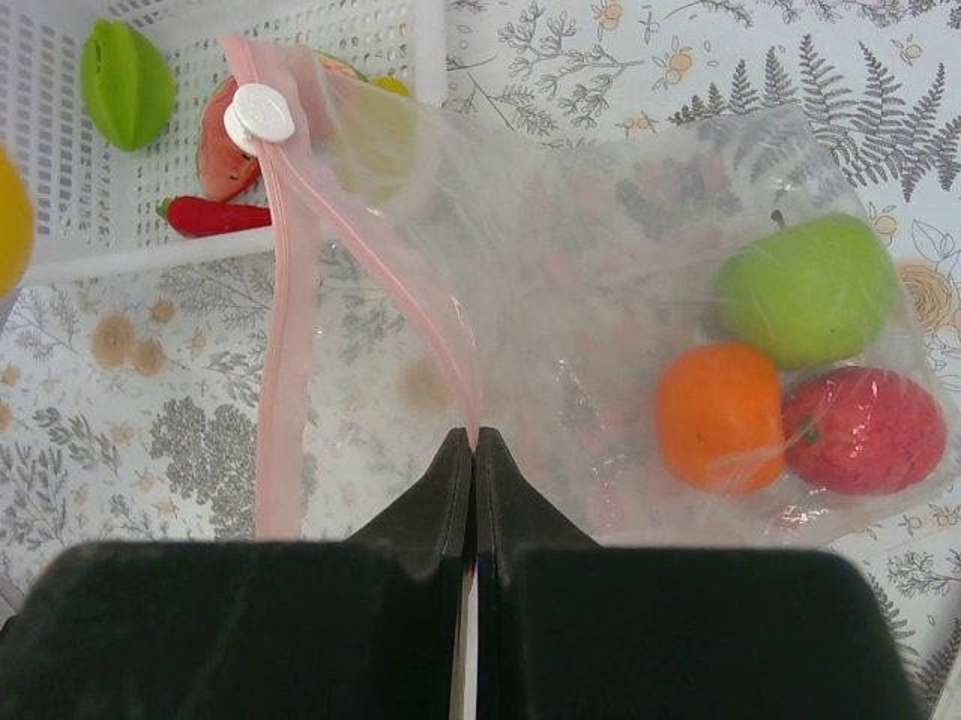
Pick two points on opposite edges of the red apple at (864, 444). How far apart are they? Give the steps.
Real size ~ 6.0 cm
Opposite edges: (864, 368), (864, 494)
Size in pixels = 494 - 368 = 126 px
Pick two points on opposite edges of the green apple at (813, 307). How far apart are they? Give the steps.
Real size ~ 7.2 cm
Opposite edges: (785, 230), (832, 360)
Size in pixels = sqrt((832 - 785)**2 + (360 - 230)**2) = 138 px
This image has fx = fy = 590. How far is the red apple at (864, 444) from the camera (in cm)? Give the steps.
Distance = focal length * real size / size in pixels = 590 * 6.0 / 126 = 28.1 cm
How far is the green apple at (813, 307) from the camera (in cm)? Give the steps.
Distance = focal length * real size / size in pixels = 590 * 7.2 / 138 = 30.8 cm
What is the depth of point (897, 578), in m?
0.311
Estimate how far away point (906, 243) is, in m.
0.322
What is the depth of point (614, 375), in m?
0.362
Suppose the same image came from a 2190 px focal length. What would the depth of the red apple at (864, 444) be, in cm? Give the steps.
Distance = focal length * real size / size in pixels = 2190 * 6.0 / 126 = 104.3 cm
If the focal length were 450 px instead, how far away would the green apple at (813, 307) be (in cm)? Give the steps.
Distance = focal length * real size / size in pixels = 450 * 7.2 / 138 = 23.5 cm
